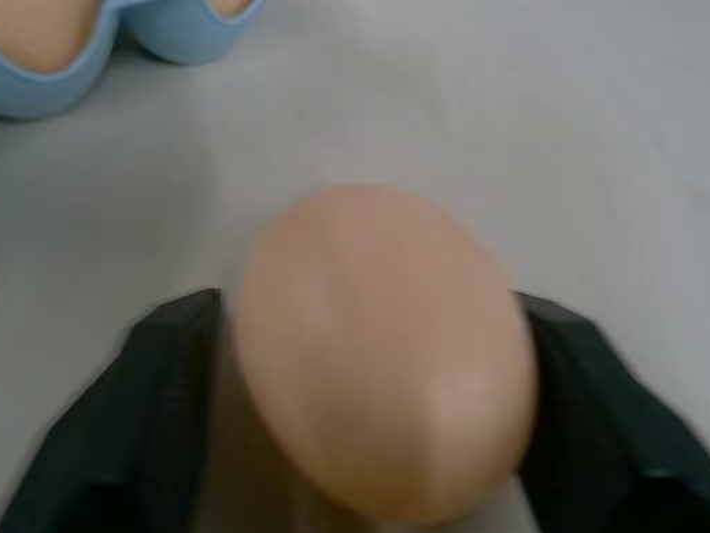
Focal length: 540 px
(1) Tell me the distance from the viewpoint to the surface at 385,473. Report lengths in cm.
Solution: Estimated at 7 cm.
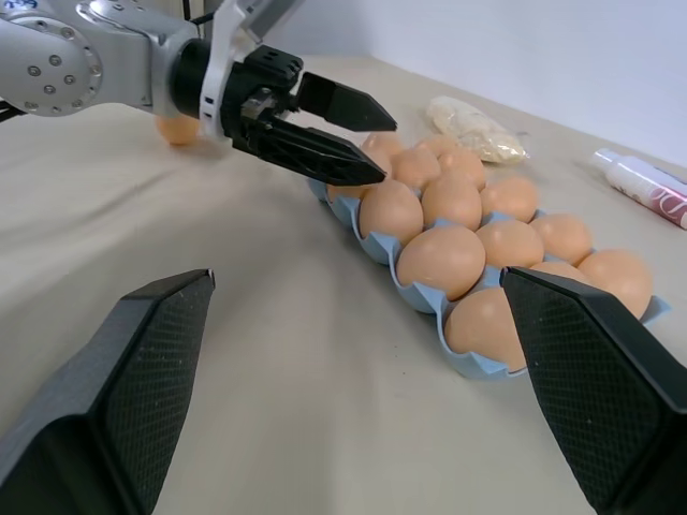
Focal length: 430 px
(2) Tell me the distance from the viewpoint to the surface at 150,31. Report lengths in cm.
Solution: Estimated at 25 cm.
